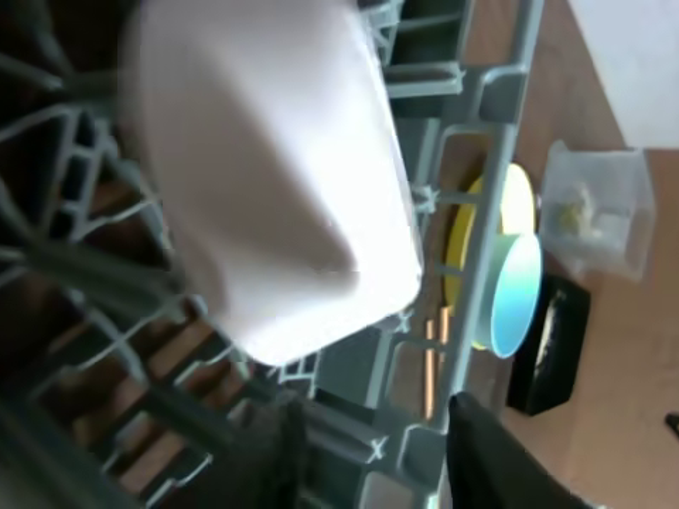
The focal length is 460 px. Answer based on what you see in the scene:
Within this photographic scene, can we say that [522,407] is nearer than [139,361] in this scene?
No

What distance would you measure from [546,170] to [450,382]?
0.458 metres

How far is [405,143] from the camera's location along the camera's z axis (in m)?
0.260

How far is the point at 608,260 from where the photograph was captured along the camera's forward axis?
0.708 m

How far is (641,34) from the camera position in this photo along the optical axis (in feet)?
1.969

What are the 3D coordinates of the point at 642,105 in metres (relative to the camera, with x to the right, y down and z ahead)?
(0.562, -0.277, 0.809)

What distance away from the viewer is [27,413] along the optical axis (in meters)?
0.151

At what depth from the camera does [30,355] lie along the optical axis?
168 mm

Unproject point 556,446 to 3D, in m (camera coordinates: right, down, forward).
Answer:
(0.448, 0.395, 0.913)

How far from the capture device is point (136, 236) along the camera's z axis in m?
0.189

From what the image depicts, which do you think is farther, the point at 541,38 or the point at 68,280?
the point at 541,38

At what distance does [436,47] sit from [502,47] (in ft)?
0.745

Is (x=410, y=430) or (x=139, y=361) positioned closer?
(x=139, y=361)

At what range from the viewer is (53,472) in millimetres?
129

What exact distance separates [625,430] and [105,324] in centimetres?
113.0

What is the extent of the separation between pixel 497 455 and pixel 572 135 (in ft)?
2.328

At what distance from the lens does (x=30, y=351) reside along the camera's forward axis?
0.168m
